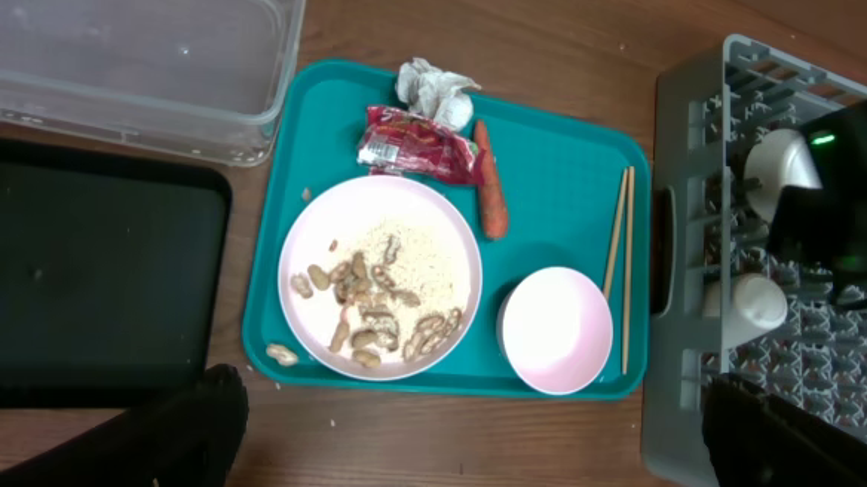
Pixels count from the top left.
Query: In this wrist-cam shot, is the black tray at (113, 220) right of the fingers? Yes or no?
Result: No.
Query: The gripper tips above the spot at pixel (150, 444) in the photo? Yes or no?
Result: Yes.
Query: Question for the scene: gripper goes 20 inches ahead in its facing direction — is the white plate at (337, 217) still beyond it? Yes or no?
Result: No.
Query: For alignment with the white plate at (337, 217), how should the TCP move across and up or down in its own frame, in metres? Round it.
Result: Left 0.13 metres, then down 0.12 metres.
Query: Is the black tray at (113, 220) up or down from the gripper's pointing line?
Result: Down.
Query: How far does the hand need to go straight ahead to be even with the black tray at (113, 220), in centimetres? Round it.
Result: 28 centimetres.
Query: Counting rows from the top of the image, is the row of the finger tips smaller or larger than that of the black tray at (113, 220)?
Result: Larger.
